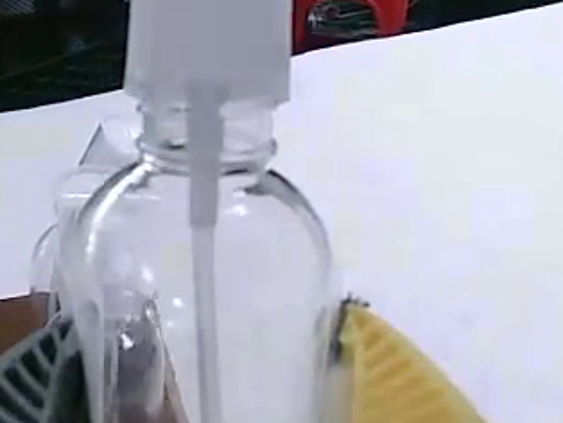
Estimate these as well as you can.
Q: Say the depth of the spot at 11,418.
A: 9.3 cm
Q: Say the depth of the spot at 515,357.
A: 36.9 cm
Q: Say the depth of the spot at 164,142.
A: 10.3 cm
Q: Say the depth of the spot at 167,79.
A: 9.9 cm
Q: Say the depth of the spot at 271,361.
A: 11.2 cm
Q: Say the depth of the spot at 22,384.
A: 9.8 cm
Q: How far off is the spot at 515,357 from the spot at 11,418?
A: 30.7 cm
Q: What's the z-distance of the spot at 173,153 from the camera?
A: 10.3 cm
